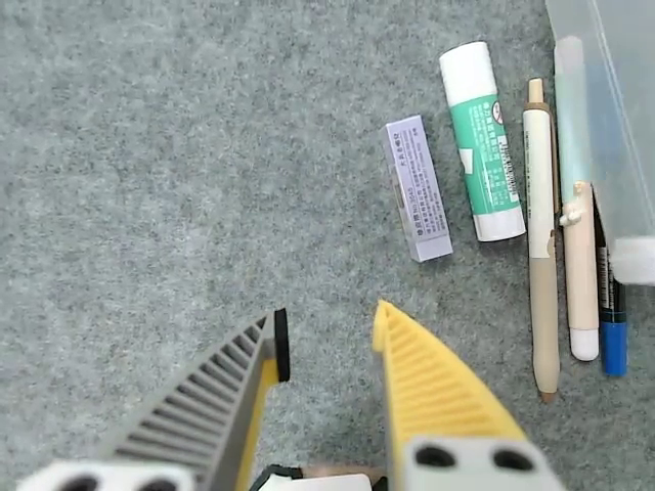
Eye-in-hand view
1. Tell me if the purple eraser would slide into a 3 centimeters opening without touching the sides. (Y/N)
Y.
2. What is the maximum extent of the green-and-white glue stick? Tell me briefly.
About 8.0 centimeters.
3. Could you tell me how long the purple eraser is in the real world? Tell me briefly.
Approximately 5.8 centimeters.
4. Let me check the distance from the blue-tipped pen located at (613, 343) to the purple eraser located at (419, 188). Tell me briefly.
11.4 centimeters
